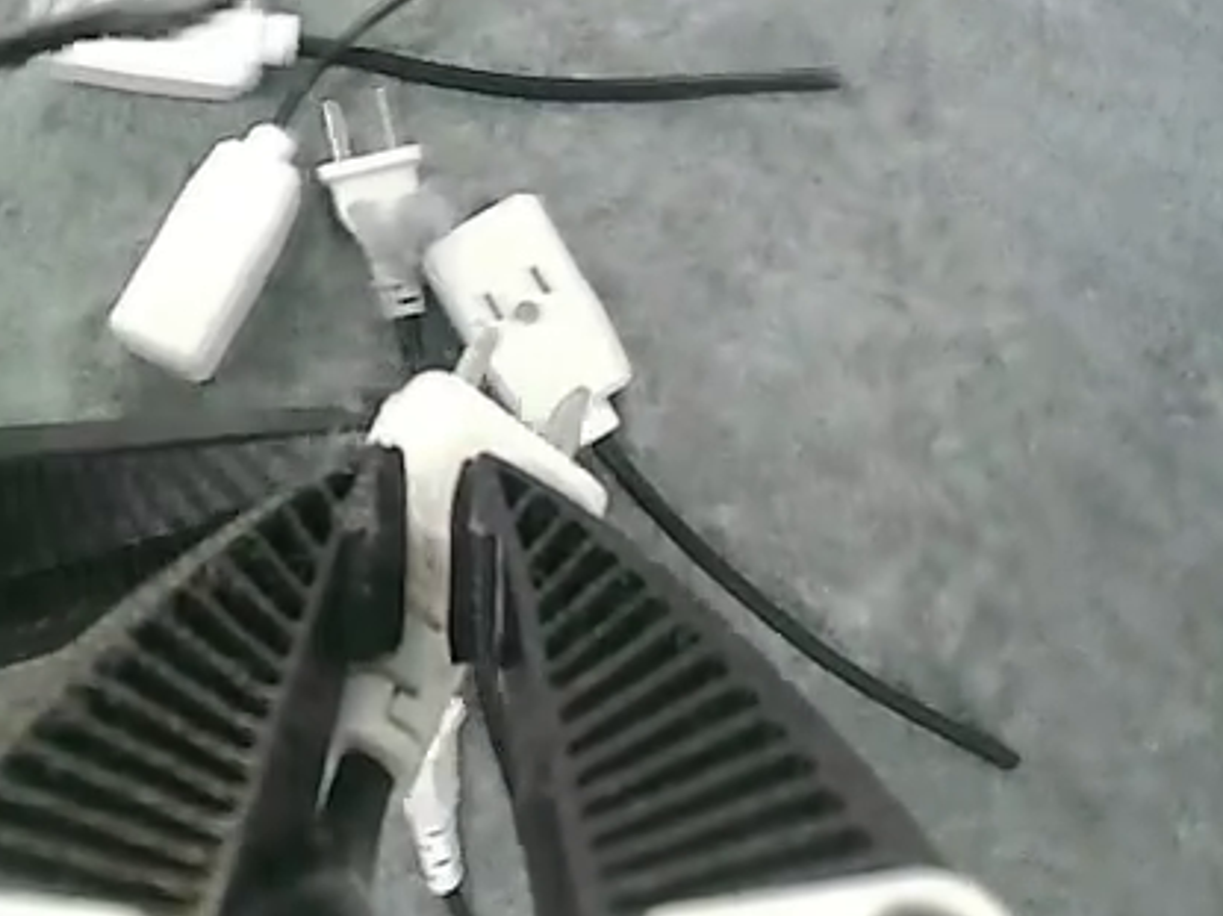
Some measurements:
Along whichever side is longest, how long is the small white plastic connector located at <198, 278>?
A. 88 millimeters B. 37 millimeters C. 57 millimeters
C

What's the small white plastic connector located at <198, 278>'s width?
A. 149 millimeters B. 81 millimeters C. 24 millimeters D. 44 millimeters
C

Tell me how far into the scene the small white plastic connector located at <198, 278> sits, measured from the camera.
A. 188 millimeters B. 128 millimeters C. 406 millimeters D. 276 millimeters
D

